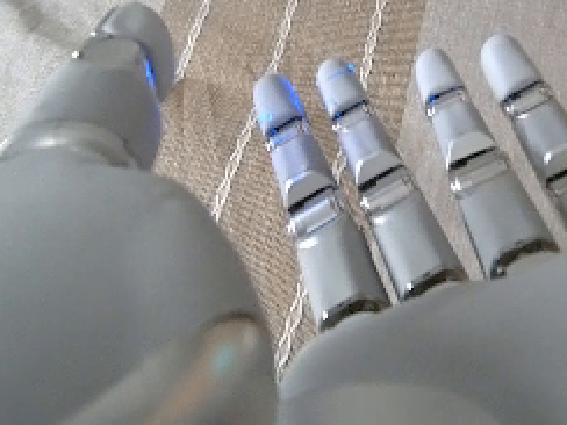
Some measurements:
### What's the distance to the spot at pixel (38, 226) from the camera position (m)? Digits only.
0.058

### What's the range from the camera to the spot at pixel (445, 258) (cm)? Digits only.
10.5

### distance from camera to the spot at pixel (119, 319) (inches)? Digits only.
2.1

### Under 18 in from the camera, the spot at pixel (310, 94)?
No

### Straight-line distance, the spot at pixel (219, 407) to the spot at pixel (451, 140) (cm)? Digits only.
9.4

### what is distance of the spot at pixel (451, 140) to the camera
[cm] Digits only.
12.7

